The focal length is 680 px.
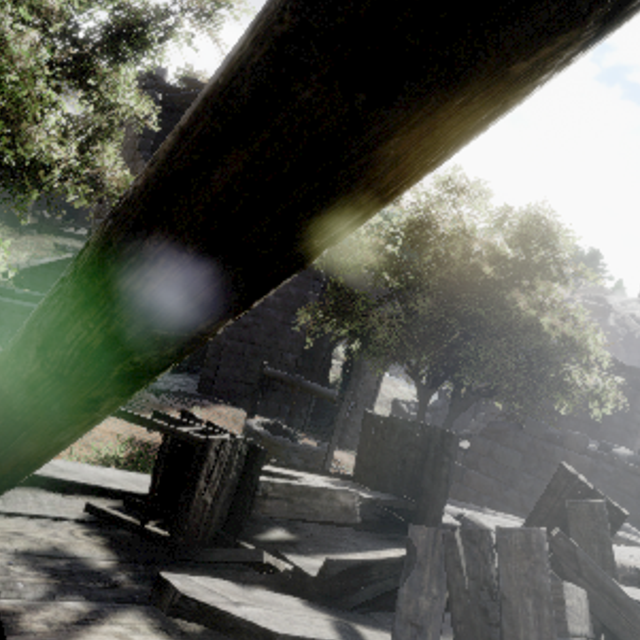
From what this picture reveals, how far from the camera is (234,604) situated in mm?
2988

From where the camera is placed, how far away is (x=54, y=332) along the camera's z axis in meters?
1.88

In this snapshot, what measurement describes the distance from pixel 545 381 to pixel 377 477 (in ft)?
35.0

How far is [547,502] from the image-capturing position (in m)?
5.23

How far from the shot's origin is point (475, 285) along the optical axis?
47.6 ft

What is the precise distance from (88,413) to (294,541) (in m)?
2.93

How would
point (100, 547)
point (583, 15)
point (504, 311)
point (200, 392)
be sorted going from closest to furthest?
point (583, 15)
point (100, 547)
point (504, 311)
point (200, 392)

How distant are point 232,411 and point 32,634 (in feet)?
48.2

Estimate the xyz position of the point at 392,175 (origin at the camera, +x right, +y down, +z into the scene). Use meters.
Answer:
(0.13, -0.26, 1.21)

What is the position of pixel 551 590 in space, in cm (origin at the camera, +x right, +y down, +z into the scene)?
(98, 114, 310)

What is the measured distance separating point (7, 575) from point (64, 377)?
1.63m

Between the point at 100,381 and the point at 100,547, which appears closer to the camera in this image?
the point at 100,381

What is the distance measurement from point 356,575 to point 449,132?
3.30 meters

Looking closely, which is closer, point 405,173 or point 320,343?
point 405,173

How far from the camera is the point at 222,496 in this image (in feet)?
12.7

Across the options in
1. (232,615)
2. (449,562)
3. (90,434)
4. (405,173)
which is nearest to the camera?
(405,173)

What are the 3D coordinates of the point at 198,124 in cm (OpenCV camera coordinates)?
(-23, -37, 124)

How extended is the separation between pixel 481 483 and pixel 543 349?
3.62 m

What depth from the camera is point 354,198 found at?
1.26 meters

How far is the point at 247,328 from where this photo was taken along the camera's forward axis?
69.0 feet

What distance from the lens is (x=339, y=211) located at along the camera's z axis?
1293 mm

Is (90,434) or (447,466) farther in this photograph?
(90,434)

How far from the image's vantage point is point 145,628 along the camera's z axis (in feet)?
10.1
